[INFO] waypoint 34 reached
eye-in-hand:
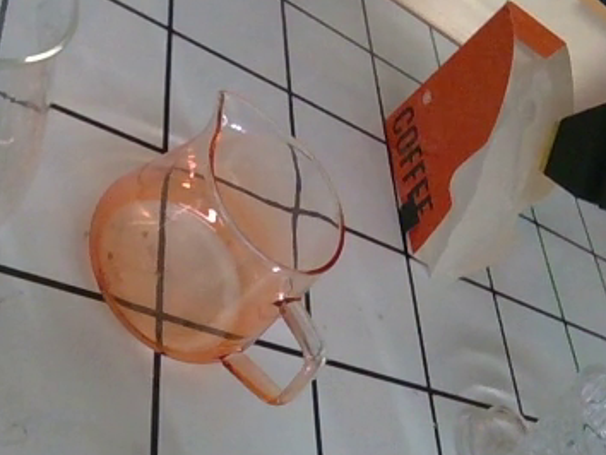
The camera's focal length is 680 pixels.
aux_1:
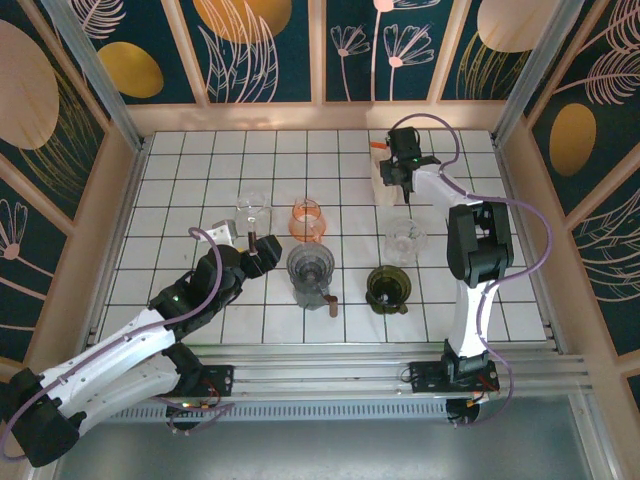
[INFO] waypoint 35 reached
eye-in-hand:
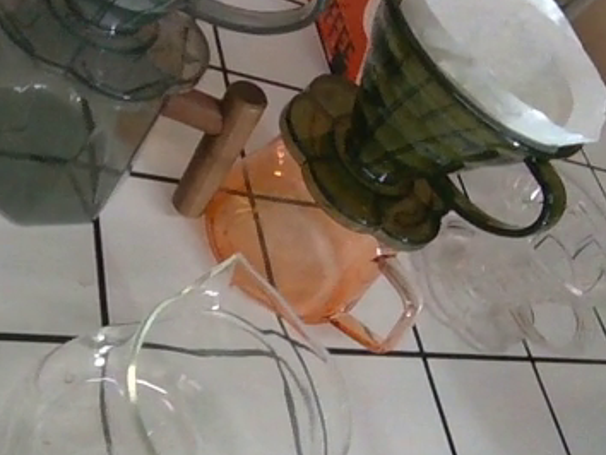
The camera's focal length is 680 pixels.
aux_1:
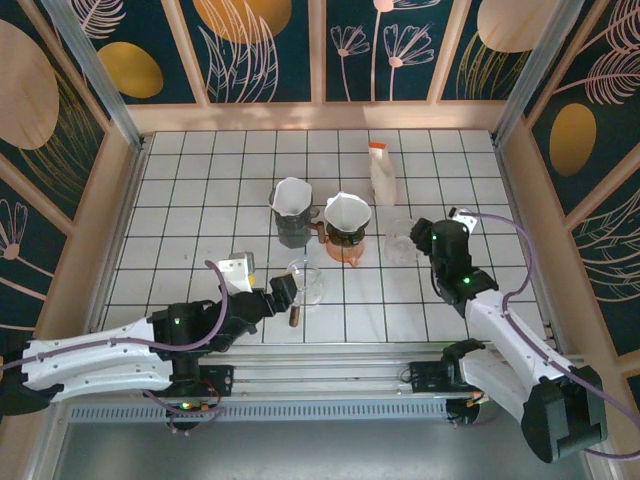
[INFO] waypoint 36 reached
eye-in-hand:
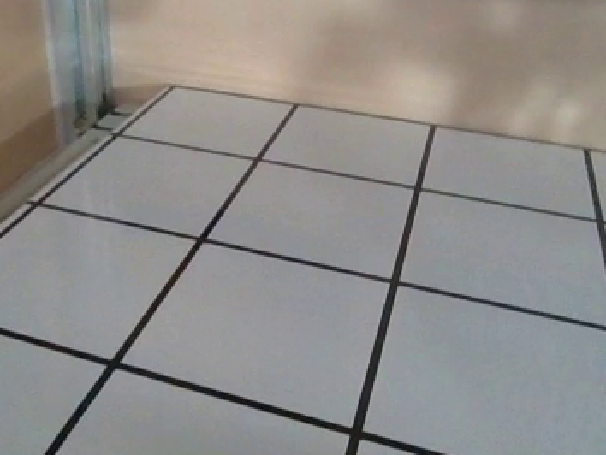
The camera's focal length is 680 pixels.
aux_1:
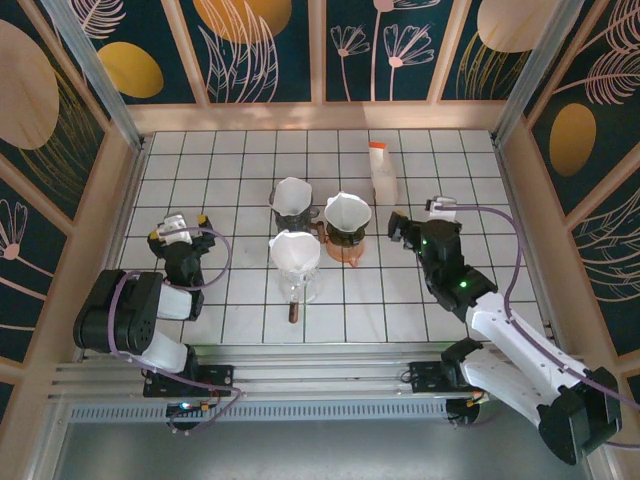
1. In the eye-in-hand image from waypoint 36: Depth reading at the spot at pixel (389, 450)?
approx. 0.245 meters
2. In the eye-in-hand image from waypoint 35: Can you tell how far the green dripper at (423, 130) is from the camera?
approx. 0.270 meters
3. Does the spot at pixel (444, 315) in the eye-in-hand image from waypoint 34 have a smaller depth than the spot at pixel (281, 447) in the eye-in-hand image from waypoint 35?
nope
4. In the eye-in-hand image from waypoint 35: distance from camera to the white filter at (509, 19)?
approx. 0.306 meters
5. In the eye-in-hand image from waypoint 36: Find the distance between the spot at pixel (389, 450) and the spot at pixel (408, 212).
approx. 0.173 meters
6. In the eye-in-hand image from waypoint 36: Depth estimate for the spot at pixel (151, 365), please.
approx. 0.268 meters
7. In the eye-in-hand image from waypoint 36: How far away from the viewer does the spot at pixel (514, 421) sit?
approx. 0.264 meters
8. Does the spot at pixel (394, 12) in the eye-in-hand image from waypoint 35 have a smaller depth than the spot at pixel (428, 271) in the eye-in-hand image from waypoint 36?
yep
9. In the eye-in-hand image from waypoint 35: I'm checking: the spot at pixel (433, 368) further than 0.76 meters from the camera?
nope
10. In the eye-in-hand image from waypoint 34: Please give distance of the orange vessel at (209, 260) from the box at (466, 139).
approx. 0.201 meters
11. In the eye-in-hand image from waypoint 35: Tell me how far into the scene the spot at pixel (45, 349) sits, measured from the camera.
approx. 0.282 meters
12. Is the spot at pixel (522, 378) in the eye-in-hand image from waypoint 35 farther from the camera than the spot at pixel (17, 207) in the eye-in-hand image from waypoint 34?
yep
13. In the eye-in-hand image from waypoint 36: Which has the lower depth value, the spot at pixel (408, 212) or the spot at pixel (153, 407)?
the spot at pixel (153, 407)
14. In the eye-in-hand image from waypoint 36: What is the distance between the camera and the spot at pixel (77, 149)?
approx. 0.458 meters
